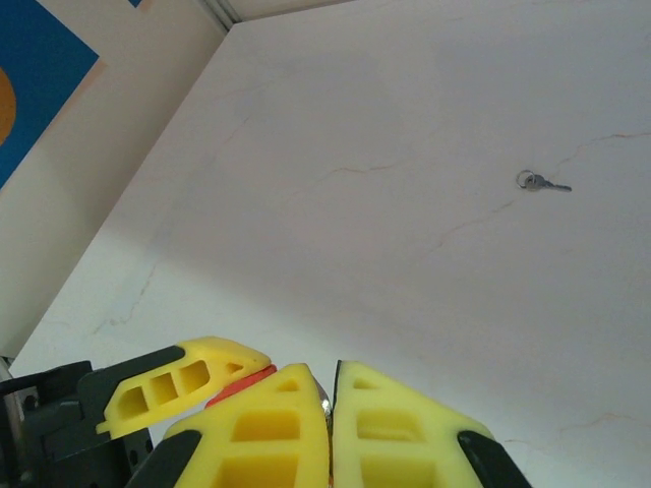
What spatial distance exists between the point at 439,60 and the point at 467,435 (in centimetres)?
46.5

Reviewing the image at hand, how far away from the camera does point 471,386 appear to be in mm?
282

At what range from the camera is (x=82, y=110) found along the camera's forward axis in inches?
25.09

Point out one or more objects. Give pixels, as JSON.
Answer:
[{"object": "ring", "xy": [539, 183]}]

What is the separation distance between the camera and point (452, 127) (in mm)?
396

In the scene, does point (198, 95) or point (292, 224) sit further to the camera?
point (198, 95)

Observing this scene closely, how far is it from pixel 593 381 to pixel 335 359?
186 millimetres

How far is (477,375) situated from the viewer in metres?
0.283

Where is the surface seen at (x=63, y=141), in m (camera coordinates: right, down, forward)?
(-0.411, -0.161, 0.625)

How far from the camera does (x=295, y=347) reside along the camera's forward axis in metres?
0.367

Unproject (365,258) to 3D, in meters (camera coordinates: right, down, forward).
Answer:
(0.039, 0.014, 0.374)

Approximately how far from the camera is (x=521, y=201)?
32.6cm

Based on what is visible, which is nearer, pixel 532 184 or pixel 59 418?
pixel 59 418

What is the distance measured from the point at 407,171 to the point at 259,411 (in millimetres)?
355

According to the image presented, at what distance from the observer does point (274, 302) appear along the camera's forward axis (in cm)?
40.3

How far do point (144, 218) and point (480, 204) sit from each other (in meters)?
0.474

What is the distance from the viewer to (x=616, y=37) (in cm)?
35.3

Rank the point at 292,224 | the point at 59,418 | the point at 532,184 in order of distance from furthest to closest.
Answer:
the point at 292,224
the point at 532,184
the point at 59,418
